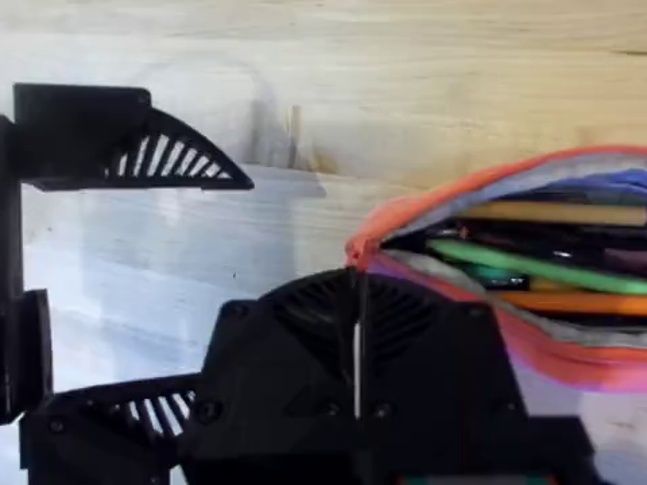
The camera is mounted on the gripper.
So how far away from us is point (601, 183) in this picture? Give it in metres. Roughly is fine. Approx. 0.22 m
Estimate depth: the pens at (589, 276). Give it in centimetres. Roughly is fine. Approx. 24 cm
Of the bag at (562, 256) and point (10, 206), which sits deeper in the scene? The bag at (562, 256)
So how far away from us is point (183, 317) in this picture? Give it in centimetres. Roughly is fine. Approx. 38 cm
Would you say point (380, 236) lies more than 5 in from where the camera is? Yes
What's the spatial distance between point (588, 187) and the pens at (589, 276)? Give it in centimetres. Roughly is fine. Approx. 4 cm
